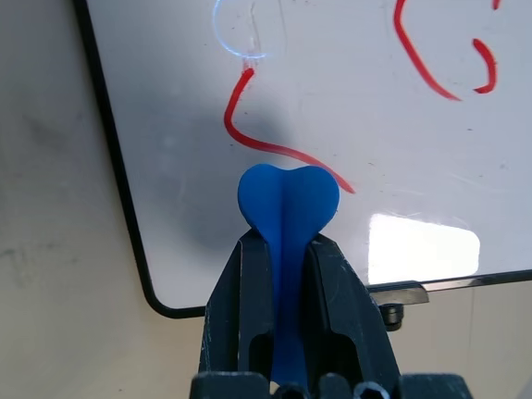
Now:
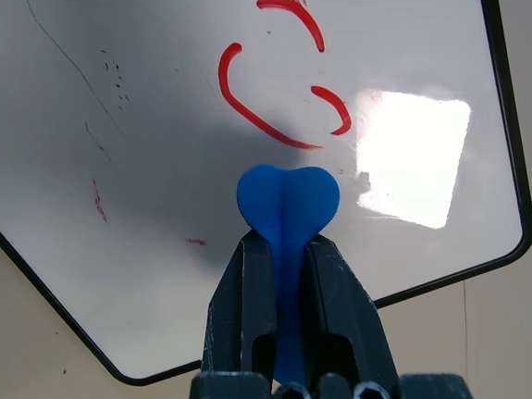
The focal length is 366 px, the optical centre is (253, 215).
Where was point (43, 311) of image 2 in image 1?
[125, 239]
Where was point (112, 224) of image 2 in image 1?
[208, 152]
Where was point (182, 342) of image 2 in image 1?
hidden
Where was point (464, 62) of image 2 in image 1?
out of view
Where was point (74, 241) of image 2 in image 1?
[165, 167]
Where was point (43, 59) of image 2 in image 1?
out of view
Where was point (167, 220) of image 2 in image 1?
[266, 153]
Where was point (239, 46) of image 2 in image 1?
out of view
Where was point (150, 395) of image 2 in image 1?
hidden
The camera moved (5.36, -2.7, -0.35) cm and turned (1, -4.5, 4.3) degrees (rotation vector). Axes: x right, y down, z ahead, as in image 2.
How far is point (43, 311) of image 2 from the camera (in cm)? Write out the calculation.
Match in image 1: (125, 239)
Lens distortion: small
With the camera's turn undone = (125, 239) rotated by (-1, 4.5, -4.3) degrees = (159, 253)
Shift in x = 159 - 43 = 116 px
Pixels from centre = 159 - 253 = -94 px
Depth = (focal length * move right - pixels from centre * move ahead) / shift = (366 * 5.36 - (-94) * (-0.35)) / 116 = (1961.76 - 32.9) / 116 = 1928.86 / 116 = 16.6 cm
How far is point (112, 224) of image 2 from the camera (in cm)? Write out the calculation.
Match in image 1: (208, 152)
Lens distortion: small
With the camera's turn undone = (208, 152) rotated by (-1, 4.5, -4.3) degrees = (233, 161)
Shift in x = 233 - 112 = 121 px
Pixels from centre = 233 - 253 = -20 px
Depth = (focal length * move right - pixels from centre * move ahead) / shift = (366 * 5.36 - (-20) * (-0.35)) / 121 = (1961.76 - 7) / 121 = 1954.76 / 121 = 16.2 cm
